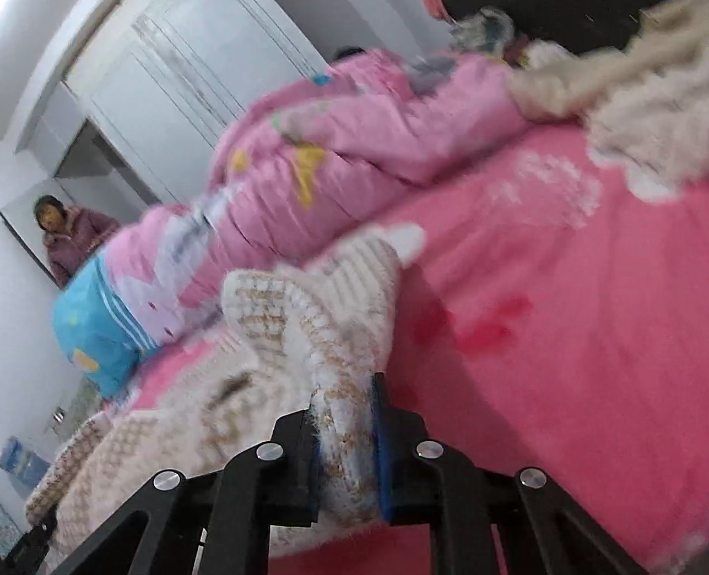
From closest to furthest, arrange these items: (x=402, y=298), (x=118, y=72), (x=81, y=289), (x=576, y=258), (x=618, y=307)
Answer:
(x=618, y=307) → (x=576, y=258) → (x=402, y=298) → (x=81, y=289) → (x=118, y=72)

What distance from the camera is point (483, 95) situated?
481 mm

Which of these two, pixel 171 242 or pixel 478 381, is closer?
pixel 478 381

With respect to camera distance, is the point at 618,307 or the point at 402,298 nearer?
the point at 618,307

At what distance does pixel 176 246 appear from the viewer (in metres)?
0.61

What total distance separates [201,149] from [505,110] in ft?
7.50

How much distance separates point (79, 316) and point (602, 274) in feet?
3.60

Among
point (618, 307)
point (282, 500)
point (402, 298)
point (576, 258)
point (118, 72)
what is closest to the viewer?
point (282, 500)

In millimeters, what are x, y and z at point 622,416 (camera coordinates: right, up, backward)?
(163, -75, -146)

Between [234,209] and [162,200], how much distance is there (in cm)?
226.0

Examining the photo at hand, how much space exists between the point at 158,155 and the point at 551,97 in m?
2.60

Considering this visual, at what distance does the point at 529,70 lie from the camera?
1.460 ft

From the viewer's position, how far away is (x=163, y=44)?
1633 mm

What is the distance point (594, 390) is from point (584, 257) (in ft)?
0.45

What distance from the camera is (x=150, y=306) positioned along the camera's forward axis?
68.7cm

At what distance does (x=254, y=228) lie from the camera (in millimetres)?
596

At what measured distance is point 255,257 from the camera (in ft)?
2.05

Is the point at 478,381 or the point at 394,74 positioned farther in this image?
the point at 394,74

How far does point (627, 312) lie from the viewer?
0.19 meters

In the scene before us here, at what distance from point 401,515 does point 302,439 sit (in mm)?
34

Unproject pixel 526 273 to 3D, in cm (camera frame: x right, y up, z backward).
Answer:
(16.3, 1.5, -29.1)

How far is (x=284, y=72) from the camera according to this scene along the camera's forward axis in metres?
1.88

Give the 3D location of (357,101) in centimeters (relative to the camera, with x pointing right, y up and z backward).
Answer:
(0.7, 34.3, -55.7)
